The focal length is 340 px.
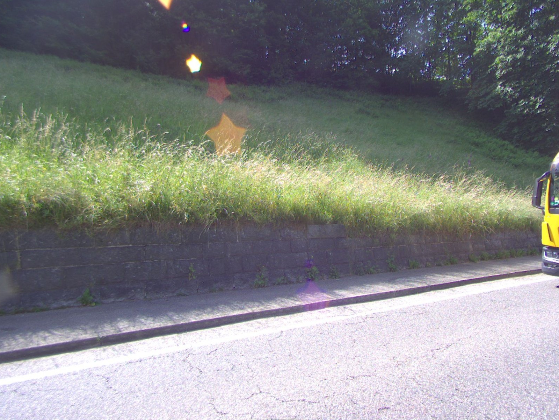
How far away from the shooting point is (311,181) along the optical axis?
8980mm

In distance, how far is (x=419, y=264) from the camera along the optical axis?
9.21m

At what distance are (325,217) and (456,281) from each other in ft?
10.5

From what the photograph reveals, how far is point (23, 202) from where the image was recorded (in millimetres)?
5220

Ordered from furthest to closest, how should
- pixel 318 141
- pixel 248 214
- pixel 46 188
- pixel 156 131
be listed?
pixel 318 141 > pixel 156 131 > pixel 248 214 > pixel 46 188

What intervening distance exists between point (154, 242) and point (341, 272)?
418 centimetres

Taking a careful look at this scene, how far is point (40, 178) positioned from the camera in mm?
5751

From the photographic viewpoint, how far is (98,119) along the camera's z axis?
13.3 metres

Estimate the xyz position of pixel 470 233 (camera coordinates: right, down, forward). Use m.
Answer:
(5.92, 0.70, 10.58)

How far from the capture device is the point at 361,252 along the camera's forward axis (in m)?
8.35

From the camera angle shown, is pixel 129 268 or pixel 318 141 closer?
pixel 129 268

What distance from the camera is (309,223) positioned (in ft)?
25.5

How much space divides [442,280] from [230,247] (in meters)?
4.57

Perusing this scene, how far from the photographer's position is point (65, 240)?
5.41 m

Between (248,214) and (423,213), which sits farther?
(423,213)

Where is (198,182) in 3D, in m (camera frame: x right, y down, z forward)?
(-1.63, -0.53, 6.97)

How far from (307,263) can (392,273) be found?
2077mm

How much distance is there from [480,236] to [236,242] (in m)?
8.37

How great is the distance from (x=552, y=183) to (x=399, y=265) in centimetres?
377

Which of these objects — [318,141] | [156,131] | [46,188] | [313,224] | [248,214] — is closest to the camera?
[46,188]

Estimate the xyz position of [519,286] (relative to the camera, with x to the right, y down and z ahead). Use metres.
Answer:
(5.03, 1.53, 7.13)

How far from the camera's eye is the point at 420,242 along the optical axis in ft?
31.1
